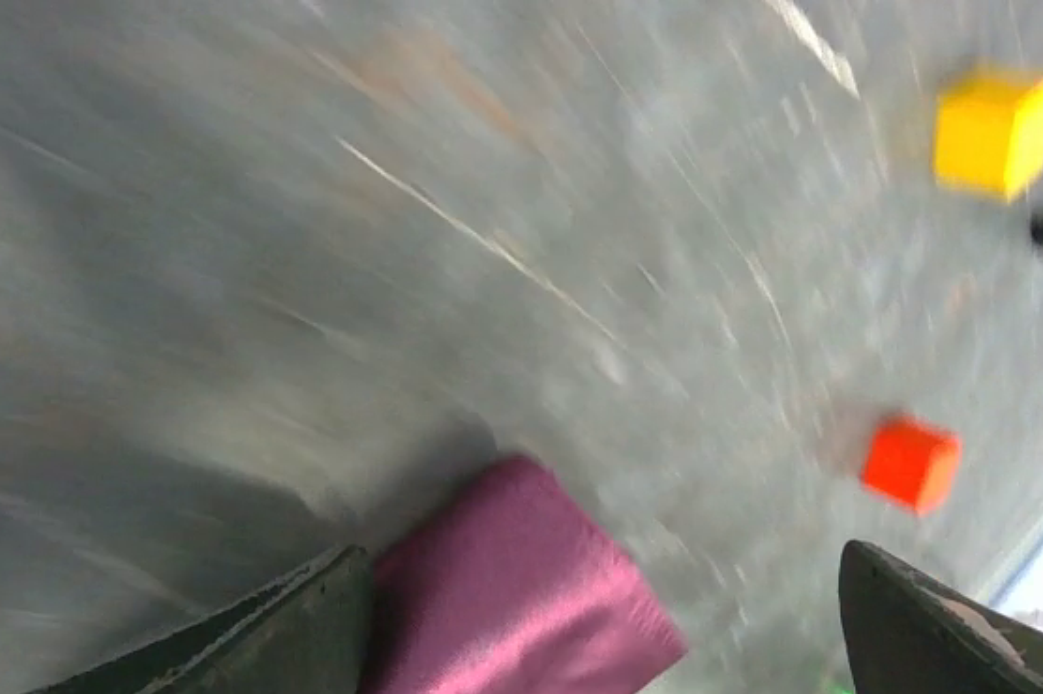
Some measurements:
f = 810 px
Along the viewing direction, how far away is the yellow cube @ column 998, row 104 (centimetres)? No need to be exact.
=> Its depth is about 24 cm.
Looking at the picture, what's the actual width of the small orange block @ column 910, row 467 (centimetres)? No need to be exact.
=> Roughly 4 cm.
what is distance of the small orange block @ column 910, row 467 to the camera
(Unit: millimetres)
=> It's about 310 mm away.
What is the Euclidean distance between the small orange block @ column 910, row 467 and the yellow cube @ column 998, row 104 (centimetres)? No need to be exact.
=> ~13 cm
